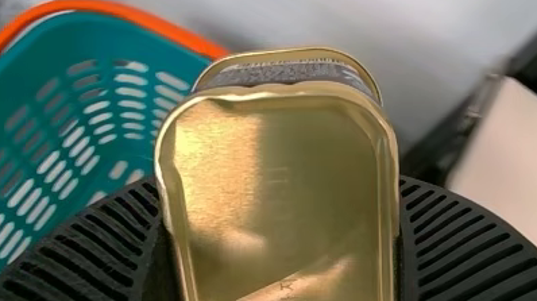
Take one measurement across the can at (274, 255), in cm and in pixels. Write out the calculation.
Real size ≈ 4.5 cm
Opposite edges: (176, 263), (391, 246)
Apparent size = √((391 - 176)² + (263 - 246)²) = 216 px
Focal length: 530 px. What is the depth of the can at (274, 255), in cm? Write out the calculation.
Distance = focal length × real size / apparent size = 530 × 4.5 / 216 = 11.0 cm
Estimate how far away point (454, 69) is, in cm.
50.0
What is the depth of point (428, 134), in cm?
57.8
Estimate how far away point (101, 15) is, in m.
0.369
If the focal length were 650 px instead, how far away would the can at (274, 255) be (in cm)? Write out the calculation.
Distance = focal length × real size / apparent size = 650 × 4.5 / 216 = 13.5 cm
